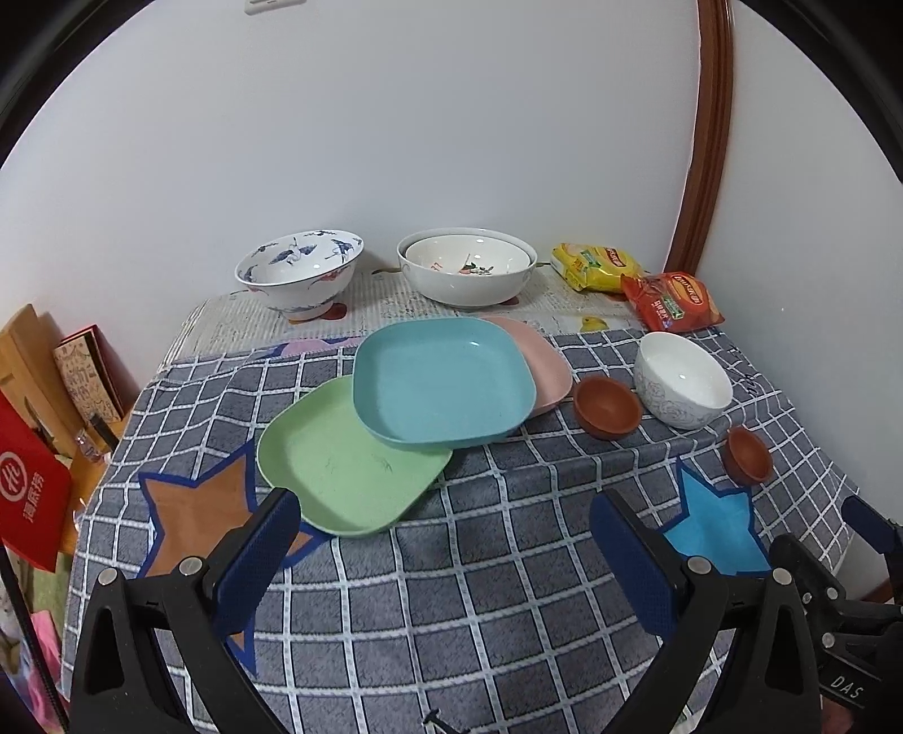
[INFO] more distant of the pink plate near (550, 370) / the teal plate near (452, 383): The pink plate.
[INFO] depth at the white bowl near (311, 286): 371 millimetres.
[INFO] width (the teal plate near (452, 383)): 143 millimetres.
